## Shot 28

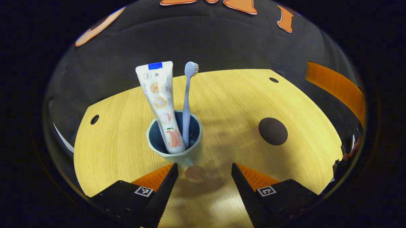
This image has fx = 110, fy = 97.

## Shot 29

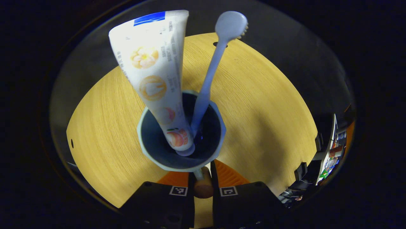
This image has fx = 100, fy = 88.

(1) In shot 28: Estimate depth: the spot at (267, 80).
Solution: 475 millimetres.
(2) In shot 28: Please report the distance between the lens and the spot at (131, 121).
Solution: 285 millimetres.
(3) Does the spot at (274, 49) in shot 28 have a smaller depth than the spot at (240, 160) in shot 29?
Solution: No.
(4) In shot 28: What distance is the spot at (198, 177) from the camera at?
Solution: 107 millimetres.
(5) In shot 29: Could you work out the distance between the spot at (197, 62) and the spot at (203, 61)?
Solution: 15 millimetres.
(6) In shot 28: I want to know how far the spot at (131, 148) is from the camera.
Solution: 223 millimetres.
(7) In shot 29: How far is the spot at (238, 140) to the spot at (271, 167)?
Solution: 161 millimetres.
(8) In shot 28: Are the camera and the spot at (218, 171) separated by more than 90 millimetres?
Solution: Yes.
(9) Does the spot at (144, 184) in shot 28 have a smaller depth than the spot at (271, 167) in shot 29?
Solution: Yes.
